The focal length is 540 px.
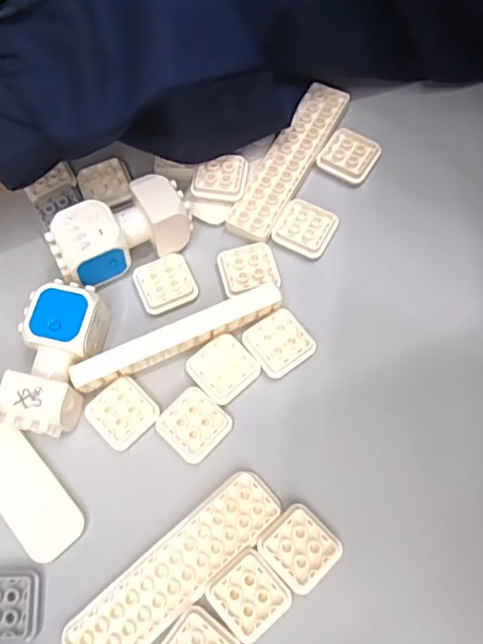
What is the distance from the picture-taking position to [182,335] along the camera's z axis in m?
0.245

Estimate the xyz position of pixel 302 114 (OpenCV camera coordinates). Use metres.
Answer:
(0.033, -0.115, 0.308)

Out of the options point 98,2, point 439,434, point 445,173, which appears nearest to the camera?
point 98,2

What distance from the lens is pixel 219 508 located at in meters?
0.233

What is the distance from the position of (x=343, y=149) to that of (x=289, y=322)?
106mm

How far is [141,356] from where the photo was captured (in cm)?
24.0

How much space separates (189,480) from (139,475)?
0.023 meters

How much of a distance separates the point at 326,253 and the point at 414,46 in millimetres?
118

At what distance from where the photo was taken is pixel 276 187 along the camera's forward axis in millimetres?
290

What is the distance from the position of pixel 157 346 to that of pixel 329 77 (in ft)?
0.599

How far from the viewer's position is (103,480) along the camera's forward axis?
0.238m

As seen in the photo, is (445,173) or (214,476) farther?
(445,173)

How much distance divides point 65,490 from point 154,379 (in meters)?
0.065

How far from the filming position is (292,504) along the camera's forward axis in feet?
0.763

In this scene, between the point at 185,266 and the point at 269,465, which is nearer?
the point at 269,465

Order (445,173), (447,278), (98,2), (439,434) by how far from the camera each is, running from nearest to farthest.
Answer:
1. (98,2)
2. (439,434)
3. (447,278)
4. (445,173)

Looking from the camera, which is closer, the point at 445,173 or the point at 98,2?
the point at 98,2

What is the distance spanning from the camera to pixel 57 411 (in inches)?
8.82

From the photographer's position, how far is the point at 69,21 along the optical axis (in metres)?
0.215

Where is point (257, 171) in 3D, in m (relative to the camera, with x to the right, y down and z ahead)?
(0.008, -0.081, 0.294)

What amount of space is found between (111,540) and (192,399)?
0.232ft

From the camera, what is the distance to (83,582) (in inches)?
8.76

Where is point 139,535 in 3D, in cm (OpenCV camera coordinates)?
(-4.5, 9.3, 22.8)
